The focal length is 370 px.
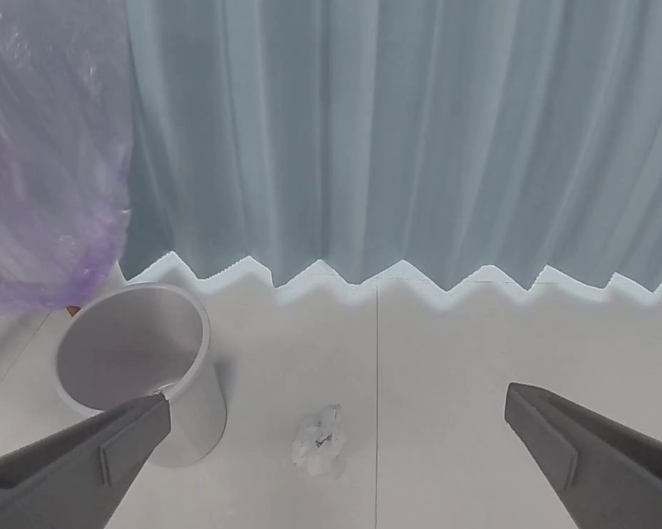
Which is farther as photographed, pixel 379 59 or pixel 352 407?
pixel 352 407

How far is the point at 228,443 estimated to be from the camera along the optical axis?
0.582 meters

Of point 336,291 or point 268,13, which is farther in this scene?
point 336,291

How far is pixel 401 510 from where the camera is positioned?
1.618 feet

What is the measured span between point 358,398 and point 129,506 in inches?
16.62

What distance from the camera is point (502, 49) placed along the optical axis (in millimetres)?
470

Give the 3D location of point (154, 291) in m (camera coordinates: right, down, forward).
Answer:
(-0.279, 0.046, 0.553)

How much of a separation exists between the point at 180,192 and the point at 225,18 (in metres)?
0.352

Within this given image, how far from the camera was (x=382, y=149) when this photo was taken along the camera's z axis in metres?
0.631

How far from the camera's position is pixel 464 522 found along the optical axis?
1.545 ft

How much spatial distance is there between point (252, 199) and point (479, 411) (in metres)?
0.611

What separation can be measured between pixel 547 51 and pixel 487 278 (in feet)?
1.709

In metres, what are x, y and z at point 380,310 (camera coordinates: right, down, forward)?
(0.106, 0.101, 0.788)

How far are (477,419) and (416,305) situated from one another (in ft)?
0.908

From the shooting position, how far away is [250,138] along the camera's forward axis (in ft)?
2.187

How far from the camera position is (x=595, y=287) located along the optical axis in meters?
0.777

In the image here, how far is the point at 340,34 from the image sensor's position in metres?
0.522

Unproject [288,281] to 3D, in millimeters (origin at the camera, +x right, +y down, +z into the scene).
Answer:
(-98, 39, 850)

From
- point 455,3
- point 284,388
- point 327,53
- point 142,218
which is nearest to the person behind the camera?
point 455,3

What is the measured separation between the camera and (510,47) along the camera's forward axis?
46.3cm

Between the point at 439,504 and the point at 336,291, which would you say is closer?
the point at 439,504

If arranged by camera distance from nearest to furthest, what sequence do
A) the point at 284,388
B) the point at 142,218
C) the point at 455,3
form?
the point at 455,3 → the point at 284,388 → the point at 142,218

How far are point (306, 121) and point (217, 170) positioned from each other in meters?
0.224
